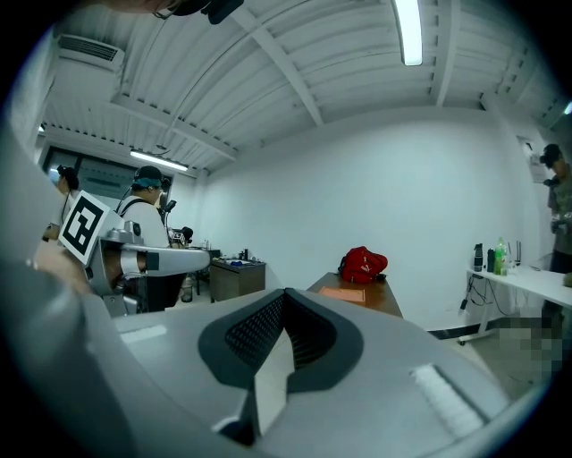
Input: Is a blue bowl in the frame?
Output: No.
Input: depth from camera for the spot at pixel x=382, y=290
Roughly is fine.
Output: Approximately 77 centimetres.
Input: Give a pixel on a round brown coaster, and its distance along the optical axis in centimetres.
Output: I don't see any round brown coaster in this image.
Input: The spot at pixel x=399, y=233 — depth? Roughly is fine.
Output: Approximately 105 centimetres.
Input: Looking at this photo, what's the depth of the bag? Roughly is fine.
Output: Approximately 99 centimetres.
